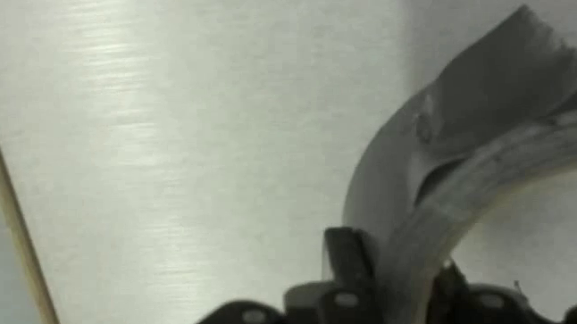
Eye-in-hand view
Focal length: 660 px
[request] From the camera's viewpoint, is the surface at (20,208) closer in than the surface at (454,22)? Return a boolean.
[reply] false
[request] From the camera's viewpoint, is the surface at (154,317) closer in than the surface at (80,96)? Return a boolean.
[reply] false
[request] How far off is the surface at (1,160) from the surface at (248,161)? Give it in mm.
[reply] 102
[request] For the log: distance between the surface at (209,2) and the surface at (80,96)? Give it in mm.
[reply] 63
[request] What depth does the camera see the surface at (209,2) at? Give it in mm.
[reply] 231
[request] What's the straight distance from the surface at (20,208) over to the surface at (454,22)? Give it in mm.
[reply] 186
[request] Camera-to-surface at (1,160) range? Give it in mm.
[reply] 262
